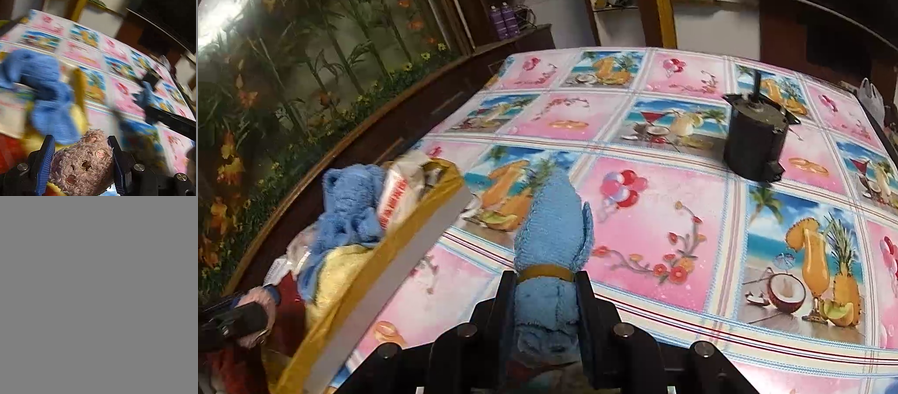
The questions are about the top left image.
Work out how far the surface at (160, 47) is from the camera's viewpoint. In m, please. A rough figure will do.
~1.80 m
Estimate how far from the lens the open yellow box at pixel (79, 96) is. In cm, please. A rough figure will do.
~25 cm
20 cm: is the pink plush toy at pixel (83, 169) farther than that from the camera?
no
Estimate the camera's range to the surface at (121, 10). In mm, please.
~1484 mm
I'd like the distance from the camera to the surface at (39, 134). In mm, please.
~150 mm
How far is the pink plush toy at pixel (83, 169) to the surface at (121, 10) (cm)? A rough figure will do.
~177 cm
